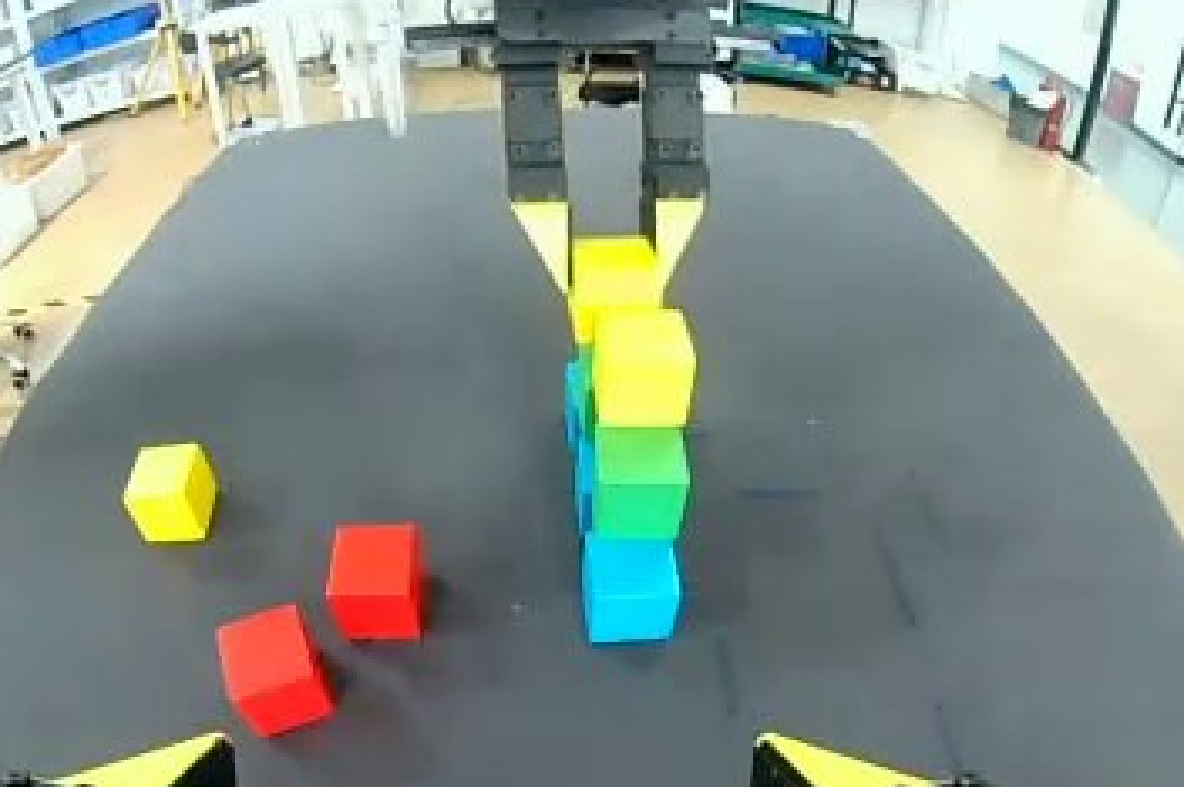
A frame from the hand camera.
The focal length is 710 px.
Q: Does the yellow cube at (173,485) sit sideways between the blue cube at (627,573) and the image's right edge?
a. yes
b. no
A: b
Q: Panning which way, left or right, would be a mistake if you want the yellow cube at (173,485) centred in the shot?
a. left
b. right
A: b
Q: To centre the red cube at (375,580) in a zoomed-in view, which direction should the view window pan, left or right?
a. right
b. left
A: b
